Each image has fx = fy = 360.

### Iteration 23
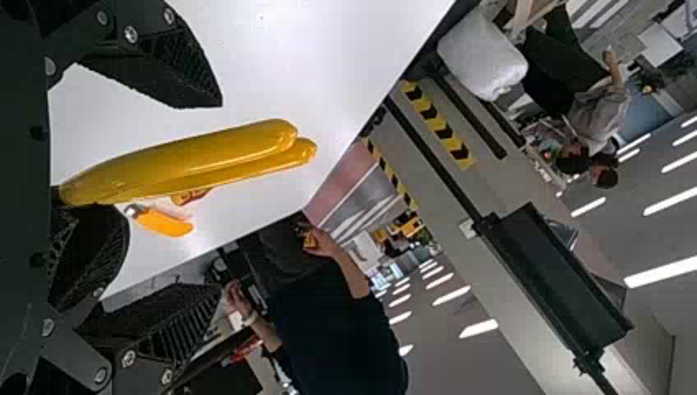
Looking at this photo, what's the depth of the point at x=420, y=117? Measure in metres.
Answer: approximately 2.72 m
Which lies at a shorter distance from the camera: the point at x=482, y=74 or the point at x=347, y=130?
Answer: the point at x=347, y=130

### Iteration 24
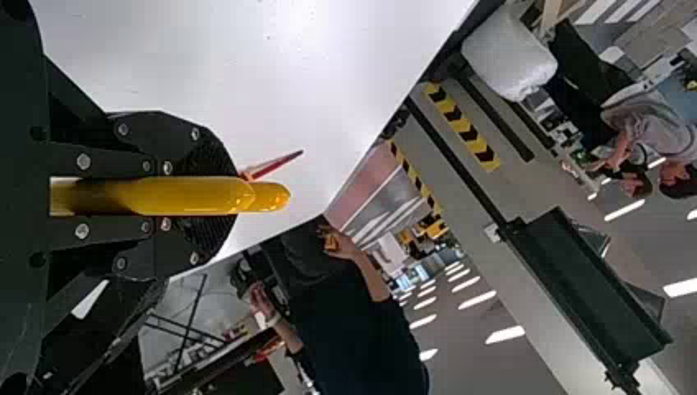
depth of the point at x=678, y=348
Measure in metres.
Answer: approximately 2.27 m
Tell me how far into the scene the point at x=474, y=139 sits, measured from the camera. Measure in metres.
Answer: approximately 2.58 m
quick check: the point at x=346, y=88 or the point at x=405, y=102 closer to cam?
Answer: the point at x=346, y=88
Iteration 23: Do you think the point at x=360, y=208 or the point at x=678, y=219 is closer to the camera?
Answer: the point at x=678, y=219
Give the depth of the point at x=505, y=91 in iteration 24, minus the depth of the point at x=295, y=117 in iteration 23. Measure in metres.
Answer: 1.74 m
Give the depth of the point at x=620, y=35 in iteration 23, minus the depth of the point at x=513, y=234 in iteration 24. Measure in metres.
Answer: 4.06 m
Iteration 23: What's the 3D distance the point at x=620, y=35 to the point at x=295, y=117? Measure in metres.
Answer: approximately 7.33 m
